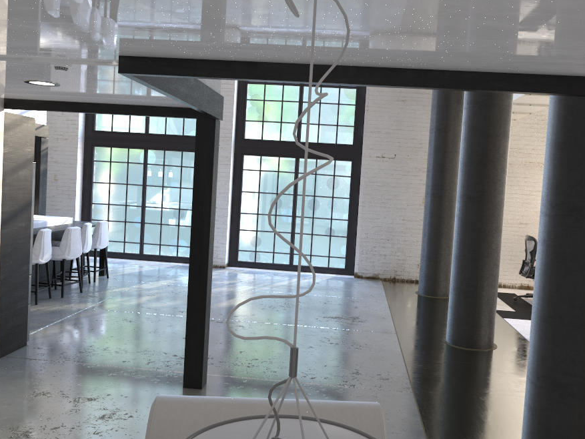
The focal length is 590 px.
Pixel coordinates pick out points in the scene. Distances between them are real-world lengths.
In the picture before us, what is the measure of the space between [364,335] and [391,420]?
248cm

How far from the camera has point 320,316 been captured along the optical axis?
25.4 feet

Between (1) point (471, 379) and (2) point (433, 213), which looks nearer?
(1) point (471, 379)

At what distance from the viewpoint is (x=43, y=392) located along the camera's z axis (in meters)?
4.60

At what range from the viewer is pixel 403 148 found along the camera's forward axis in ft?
35.8

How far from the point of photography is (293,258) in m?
11.6

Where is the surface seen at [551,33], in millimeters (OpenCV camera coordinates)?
(879, -629, 1980)

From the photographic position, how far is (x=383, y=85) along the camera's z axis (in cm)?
272

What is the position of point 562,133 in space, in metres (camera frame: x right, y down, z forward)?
(1.61, -0.51, 3.48)

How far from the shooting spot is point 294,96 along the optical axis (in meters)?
11.4

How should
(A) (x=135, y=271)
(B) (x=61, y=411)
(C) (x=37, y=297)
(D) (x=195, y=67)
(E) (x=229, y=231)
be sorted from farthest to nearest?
1. (E) (x=229, y=231)
2. (A) (x=135, y=271)
3. (C) (x=37, y=297)
4. (B) (x=61, y=411)
5. (D) (x=195, y=67)

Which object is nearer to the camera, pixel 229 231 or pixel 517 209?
pixel 517 209

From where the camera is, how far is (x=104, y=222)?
9.33 meters

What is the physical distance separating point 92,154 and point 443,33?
10753 millimetres

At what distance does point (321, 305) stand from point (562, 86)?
6.10 metres

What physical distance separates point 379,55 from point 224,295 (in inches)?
264

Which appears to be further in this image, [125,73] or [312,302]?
[312,302]

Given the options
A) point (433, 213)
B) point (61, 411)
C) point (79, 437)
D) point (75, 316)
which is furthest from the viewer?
point (433, 213)

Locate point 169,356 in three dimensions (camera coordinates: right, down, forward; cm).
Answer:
(-117, 131, 568)

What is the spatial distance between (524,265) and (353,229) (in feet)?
10.5

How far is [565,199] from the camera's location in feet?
11.3

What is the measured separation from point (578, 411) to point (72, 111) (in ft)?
14.2

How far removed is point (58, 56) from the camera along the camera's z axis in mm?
2970
